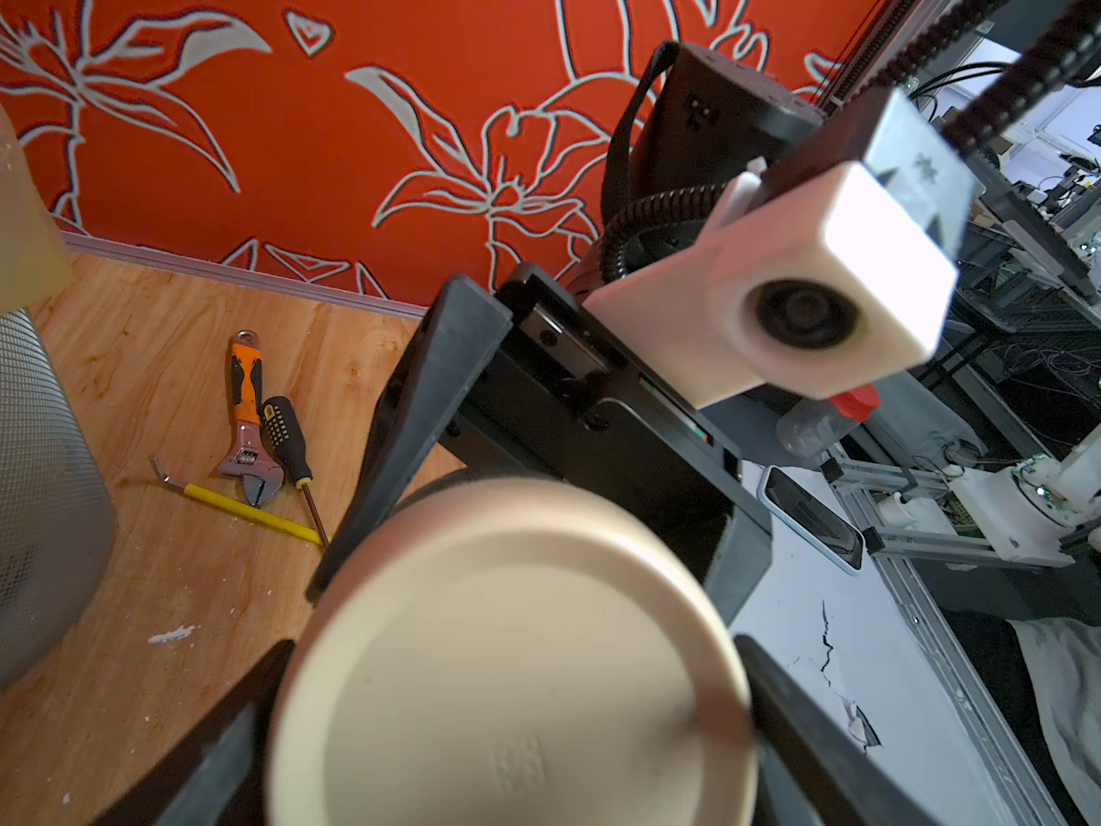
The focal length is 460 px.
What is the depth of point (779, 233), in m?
0.084
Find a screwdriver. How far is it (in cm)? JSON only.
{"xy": [281, 431], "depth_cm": 44.9}
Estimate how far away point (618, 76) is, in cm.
52.3
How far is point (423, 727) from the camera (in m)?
0.067
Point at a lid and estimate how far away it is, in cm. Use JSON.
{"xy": [515, 678], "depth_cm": 6.9}
